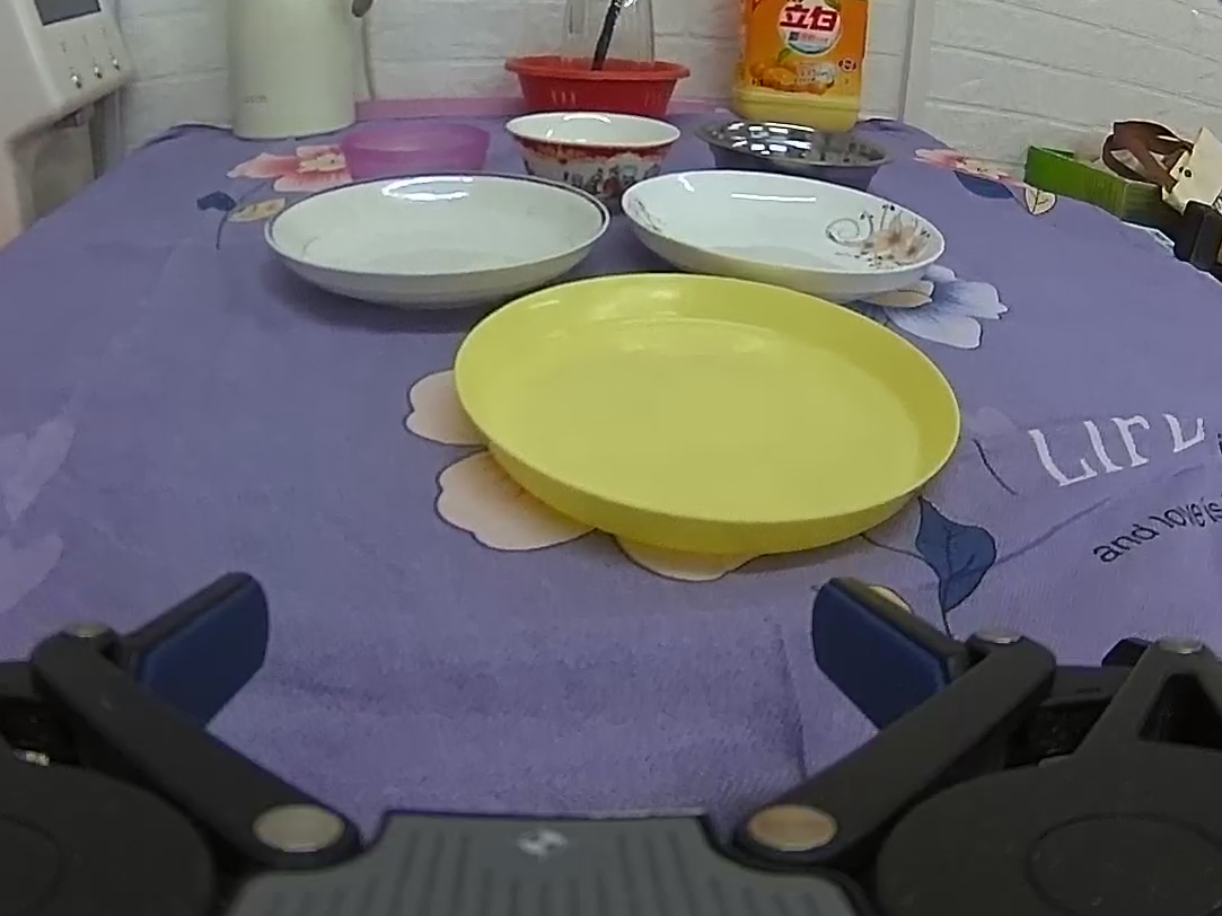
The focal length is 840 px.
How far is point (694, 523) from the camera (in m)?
0.22
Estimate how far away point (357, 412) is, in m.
0.30
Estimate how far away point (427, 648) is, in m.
0.20
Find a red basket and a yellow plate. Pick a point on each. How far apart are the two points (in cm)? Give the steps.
Red basket: at (557, 84), depth ≈ 74.5 cm
Yellow plate: at (708, 415), depth ≈ 30.2 cm
Gap across the image ≈ 29.0 cm
Depth gap = 74.5 − 30.2 = 44.3 cm
Distance = √(gap across the image² + depth gap²) = √(29.0² + 44.3²) = 52.9 cm
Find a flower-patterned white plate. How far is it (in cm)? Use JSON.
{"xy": [834, 241], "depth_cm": 47.1}
